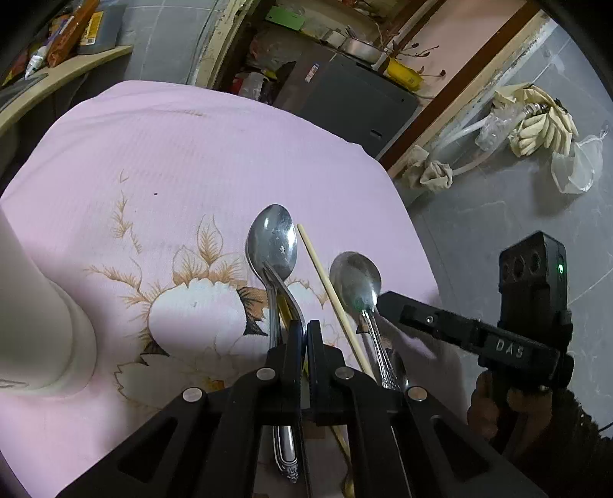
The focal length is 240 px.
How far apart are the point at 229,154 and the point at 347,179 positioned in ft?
0.484

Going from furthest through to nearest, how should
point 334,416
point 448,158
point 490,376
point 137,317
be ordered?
point 448,158
point 490,376
point 137,317
point 334,416

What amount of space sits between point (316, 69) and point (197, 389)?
110.4cm

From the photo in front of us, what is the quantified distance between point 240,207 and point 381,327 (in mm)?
144

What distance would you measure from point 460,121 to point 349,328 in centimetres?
79.3

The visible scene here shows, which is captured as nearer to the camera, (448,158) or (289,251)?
(289,251)

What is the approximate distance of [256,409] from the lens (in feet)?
0.207

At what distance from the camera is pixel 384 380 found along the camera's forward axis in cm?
14.6

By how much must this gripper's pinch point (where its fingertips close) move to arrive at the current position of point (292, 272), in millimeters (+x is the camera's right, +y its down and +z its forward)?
(-7, -31, 32)

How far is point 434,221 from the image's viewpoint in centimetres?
73.4

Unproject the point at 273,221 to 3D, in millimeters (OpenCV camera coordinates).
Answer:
(-20, -31, 158)

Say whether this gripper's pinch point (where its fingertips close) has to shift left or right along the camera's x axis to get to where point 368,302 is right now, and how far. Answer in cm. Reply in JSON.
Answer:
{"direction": "right", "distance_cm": 5.1}

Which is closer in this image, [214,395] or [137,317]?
[214,395]

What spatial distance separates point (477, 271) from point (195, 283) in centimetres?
72.3

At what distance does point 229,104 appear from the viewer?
0.223 m

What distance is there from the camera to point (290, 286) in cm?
15.5

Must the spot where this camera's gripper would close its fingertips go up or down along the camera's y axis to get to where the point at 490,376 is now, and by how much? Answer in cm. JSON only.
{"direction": "down", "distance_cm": 5.2}

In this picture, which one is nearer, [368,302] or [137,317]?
[137,317]

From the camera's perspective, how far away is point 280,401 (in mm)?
67

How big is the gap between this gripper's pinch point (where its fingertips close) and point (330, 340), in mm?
28

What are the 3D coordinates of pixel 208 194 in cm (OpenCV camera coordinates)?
(-6.8, -5.3, 15.6)

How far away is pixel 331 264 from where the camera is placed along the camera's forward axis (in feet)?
0.610

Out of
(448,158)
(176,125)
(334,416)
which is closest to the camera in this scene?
(334,416)

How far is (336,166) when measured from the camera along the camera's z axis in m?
0.277

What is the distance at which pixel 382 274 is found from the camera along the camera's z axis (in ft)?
0.703

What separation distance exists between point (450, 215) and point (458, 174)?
0.155 m

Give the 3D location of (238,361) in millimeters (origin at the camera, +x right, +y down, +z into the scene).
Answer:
(-33, 49, 112)
